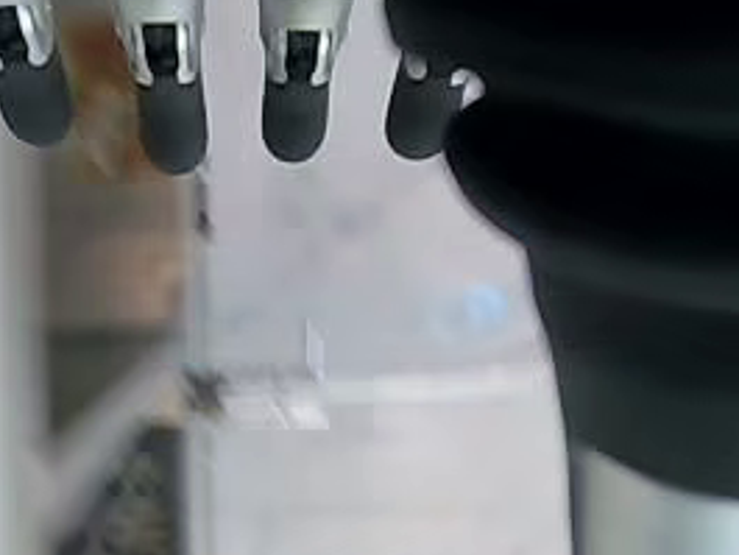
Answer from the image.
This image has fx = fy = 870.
What's the depth of the spot at pixel [464, 428] in this frame?
Roughly 75.2cm.
What's the depth of the spot at pixel [168, 71] in this frame?
Roughly 14.7cm.
What's the depth of the spot at pixel [506, 182] in this frame?
Roughly 6.2cm.
What's the depth of the spot at pixel [352, 405] in this frame?
Roughly 74.4cm.
What's the depth of the spot at pixel [333, 288] in this frame?
Roughly 73.5cm.
What's the depth of the spot at pixel [425, 492] in this frame?
Roughly 75.4cm.
At what distance from the camera does the spot at pixel [216, 221] appear?
Roughly 72.3cm.
how far is the spot at pixel [506, 182] from the spot at pixel [216, 221] in real life
Roughly 67.7cm.
